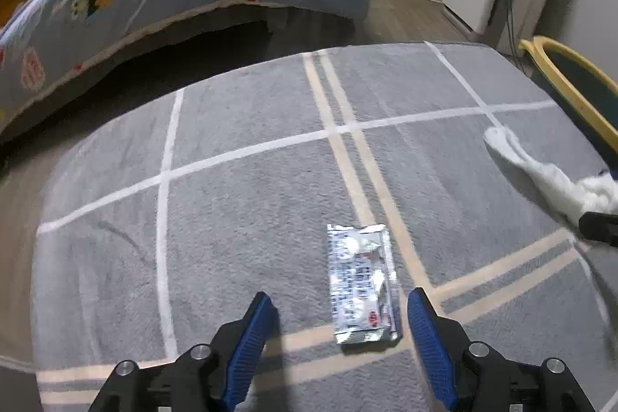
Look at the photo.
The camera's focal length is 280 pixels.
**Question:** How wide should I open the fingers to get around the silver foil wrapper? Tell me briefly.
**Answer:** About 3.3cm, judging by the image.

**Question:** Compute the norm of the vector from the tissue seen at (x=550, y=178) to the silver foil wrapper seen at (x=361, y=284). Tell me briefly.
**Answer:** approx 14.3cm

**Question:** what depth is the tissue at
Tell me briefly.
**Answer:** Around 14.6cm.

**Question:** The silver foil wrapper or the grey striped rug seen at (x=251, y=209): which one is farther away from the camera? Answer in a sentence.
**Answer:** The farther one is the grey striped rug.

